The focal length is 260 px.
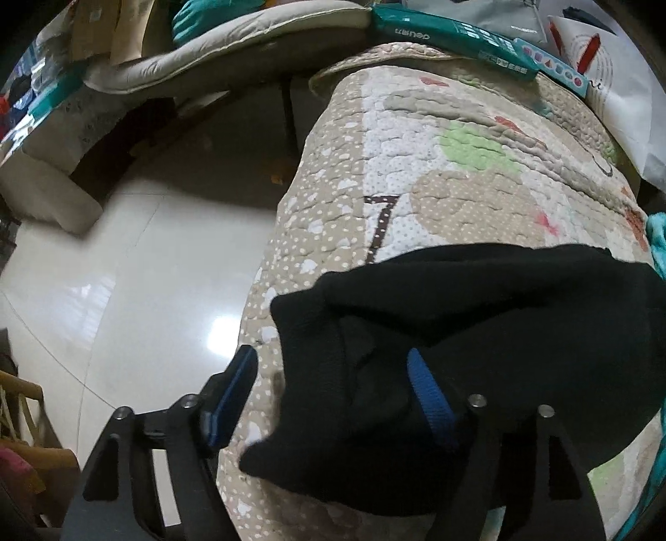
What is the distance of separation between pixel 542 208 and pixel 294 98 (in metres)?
0.538

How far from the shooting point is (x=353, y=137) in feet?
0.690

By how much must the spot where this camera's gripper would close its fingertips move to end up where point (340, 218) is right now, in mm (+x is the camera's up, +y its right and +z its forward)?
(77, 6, 42)

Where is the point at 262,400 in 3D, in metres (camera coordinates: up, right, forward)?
(-0.071, -0.041, 0.136)

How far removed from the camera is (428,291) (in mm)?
124

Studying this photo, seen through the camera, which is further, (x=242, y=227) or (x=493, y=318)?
(x=242, y=227)

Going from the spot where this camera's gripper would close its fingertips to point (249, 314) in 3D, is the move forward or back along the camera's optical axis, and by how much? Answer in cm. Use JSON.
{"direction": "forward", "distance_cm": 4.9}

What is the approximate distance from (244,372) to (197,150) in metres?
0.904

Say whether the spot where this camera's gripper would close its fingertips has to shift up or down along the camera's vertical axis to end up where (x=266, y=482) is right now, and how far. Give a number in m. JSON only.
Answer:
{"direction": "down", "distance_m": 0.083}

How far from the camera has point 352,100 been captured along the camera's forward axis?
0.250 m

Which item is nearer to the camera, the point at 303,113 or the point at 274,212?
the point at 303,113

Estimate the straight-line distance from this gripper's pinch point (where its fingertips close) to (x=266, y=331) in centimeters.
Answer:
5.1

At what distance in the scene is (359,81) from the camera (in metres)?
0.271

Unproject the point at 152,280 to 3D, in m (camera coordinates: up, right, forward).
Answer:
(-0.001, -0.434, 0.510)

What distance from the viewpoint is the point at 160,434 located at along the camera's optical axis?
54 mm

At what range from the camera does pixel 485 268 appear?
0.122 meters

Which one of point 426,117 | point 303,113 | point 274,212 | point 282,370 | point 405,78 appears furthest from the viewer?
point 274,212

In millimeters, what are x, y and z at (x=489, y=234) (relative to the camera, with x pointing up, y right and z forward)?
(31, 107, 149)

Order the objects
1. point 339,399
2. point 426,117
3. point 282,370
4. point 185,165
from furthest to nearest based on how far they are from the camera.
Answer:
point 185,165 → point 426,117 → point 282,370 → point 339,399

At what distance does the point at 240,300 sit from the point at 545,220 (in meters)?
0.520

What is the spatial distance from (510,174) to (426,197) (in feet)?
0.367

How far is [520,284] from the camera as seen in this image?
11.7 cm

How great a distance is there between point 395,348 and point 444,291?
0.039 meters

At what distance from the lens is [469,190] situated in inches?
6.56

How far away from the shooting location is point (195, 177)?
659 mm

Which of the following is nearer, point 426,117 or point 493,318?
point 493,318

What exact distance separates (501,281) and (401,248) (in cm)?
6.3
